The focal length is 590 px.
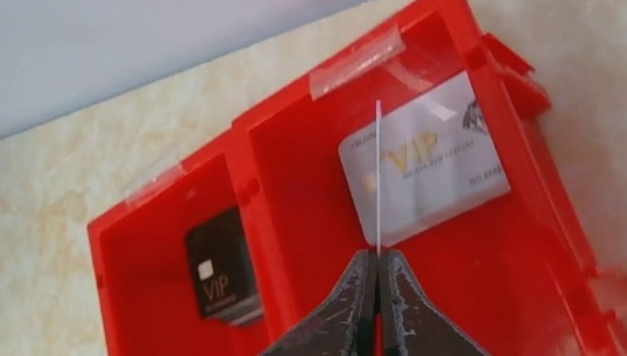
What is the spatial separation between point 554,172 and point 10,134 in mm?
515

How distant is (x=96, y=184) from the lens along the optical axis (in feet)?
1.591

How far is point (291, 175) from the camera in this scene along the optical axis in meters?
0.271

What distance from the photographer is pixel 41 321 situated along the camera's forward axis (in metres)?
0.518

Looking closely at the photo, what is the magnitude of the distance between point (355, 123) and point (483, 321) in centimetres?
11.0

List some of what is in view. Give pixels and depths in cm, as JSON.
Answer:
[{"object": "black VIP card", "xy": [221, 265], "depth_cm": 34.0}, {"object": "thin card", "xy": [378, 169], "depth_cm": 27.8}, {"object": "red twin bins", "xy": [581, 299], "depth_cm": 16.8}, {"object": "silver VIP card", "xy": [438, 169], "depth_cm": 25.9}]

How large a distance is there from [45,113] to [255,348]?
12.20 inches

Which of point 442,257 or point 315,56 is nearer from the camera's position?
point 442,257

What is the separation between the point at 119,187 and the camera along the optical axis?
1.522 feet

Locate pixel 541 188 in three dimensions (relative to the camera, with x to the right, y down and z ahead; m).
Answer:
(0.073, 0.003, 0.181)

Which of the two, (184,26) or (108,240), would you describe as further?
(184,26)

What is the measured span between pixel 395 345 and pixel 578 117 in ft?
0.654

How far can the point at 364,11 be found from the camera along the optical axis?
330 mm

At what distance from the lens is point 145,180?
12.18 inches

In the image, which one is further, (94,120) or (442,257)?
(94,120)

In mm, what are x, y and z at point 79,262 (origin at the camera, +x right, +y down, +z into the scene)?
(-180, 66, 489)

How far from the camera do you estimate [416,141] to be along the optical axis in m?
0.267

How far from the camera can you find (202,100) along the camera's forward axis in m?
0.412
